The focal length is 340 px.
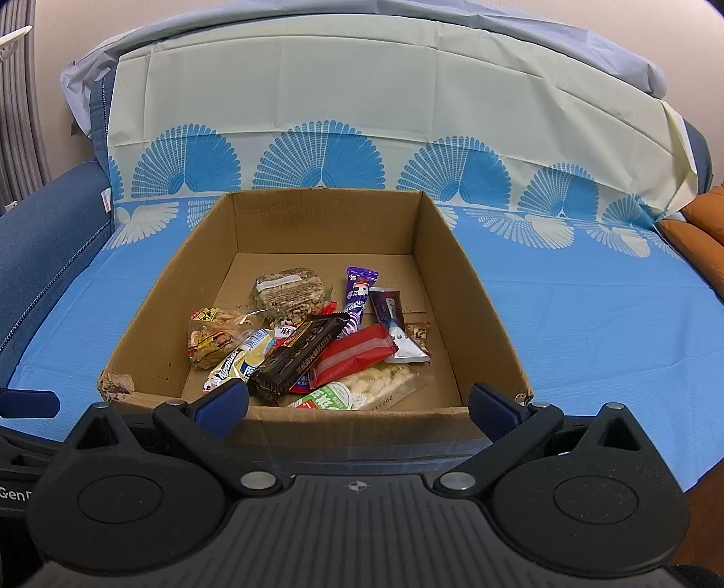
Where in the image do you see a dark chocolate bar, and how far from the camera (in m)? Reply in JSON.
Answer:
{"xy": [299, 358], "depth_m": 0.286}

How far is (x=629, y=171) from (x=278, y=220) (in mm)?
936

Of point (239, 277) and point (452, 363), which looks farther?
point (239, 277)

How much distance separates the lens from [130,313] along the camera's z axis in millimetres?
412

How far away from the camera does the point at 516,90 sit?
58.9cm

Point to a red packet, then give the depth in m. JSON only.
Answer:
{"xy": [355, 355], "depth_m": 0.284}

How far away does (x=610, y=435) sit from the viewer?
69 mm

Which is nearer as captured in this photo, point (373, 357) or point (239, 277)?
point (373, 357)

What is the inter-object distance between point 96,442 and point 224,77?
72.5 cm

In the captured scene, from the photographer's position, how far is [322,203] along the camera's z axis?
44.1 cm

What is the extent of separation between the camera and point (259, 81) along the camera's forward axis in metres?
0.558

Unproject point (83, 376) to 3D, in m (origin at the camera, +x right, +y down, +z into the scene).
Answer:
(-0.347, 0.093, 0.313)

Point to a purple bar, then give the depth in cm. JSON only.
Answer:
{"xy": [359, 296], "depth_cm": 37.6}

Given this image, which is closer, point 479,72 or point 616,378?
point 616,378

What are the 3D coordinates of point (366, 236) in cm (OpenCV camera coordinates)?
(1.1, -9.5, 47.5)

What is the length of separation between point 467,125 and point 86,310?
0.805 m

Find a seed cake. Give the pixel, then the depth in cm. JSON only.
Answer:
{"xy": [290, 292], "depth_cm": 36.1}

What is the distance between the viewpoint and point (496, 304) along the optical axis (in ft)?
1.501

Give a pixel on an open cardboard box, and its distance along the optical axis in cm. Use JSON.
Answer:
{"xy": [466, 294], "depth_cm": 29.4}

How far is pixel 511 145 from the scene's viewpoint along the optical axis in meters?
0.649

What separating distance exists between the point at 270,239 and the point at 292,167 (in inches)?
10.00

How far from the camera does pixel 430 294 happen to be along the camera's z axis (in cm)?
40.6

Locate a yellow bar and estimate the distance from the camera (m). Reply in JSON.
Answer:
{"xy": [238, 364], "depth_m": 0.285}
